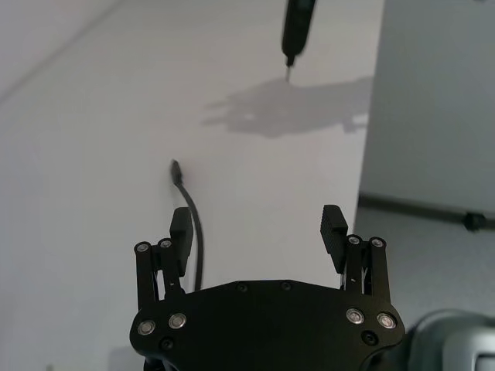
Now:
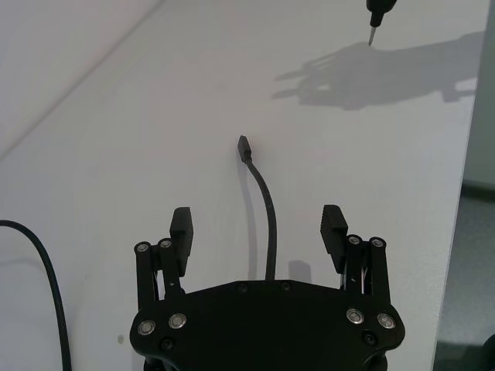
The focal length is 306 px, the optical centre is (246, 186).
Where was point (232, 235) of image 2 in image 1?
hidden
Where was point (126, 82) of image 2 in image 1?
[51, 104]
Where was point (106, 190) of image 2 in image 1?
[29, 216]
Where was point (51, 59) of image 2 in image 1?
out of view
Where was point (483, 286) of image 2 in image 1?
[395, 288]
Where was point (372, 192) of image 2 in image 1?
[287, 209]
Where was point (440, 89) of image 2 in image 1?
[342, 122]
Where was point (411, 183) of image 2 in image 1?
[319, 200]
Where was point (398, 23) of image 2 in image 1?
[309, 64]
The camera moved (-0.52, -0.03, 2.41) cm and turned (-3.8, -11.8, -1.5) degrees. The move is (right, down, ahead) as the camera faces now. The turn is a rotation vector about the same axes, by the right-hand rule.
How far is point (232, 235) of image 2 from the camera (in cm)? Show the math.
In image 1: hidden, so can't triangulate
Depth by eye ≈ 24.1 cm
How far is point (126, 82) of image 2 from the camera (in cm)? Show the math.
In image 1: (51, 104)
Lens distortion: small
Without the rotation = (51, 104) rotated by (3.8, 11.8, 1.5) degrees = (130, 87)
Disparity in y = 87 - 82 = 5 px, too small to triangulate
Depth by eye ≈ 45.6 cm
